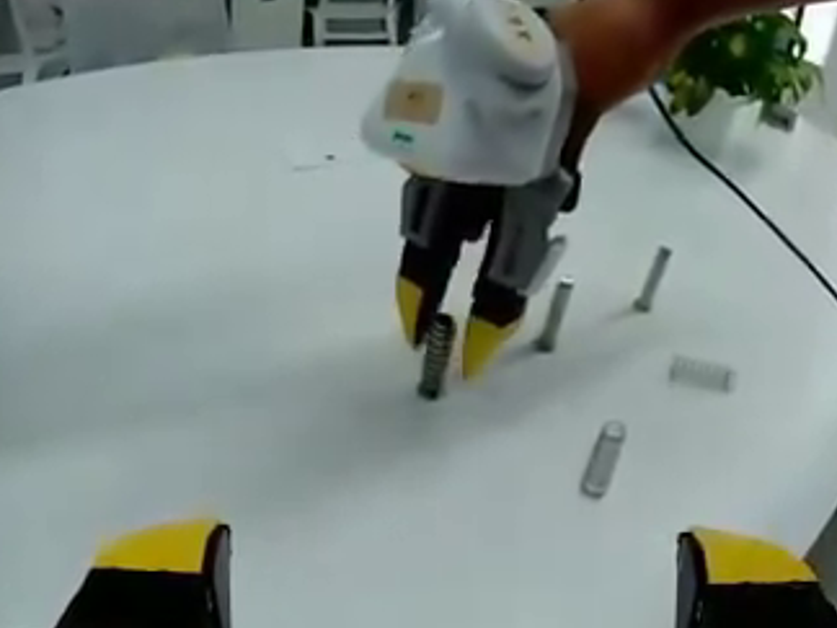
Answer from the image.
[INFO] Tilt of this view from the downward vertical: 52°
